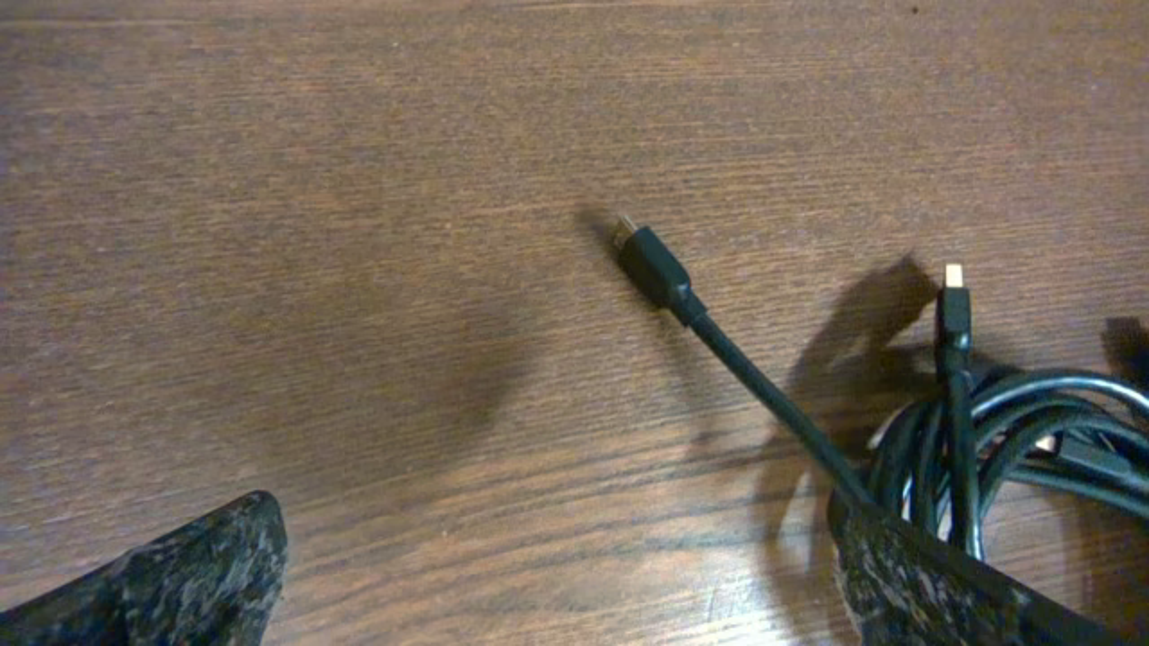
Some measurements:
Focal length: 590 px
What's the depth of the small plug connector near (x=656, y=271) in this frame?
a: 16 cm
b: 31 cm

a

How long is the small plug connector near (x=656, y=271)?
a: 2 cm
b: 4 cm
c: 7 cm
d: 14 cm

b

